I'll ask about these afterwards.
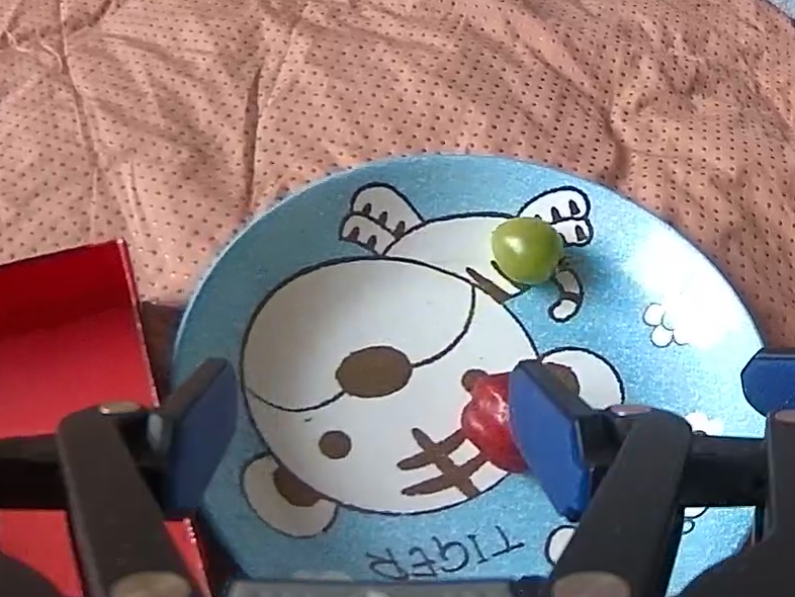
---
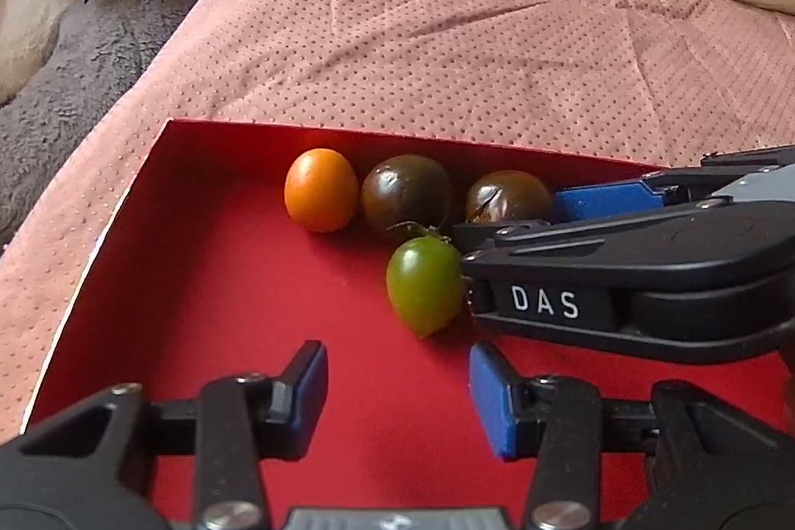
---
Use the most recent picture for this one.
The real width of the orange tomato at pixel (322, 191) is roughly 3.0 cm.
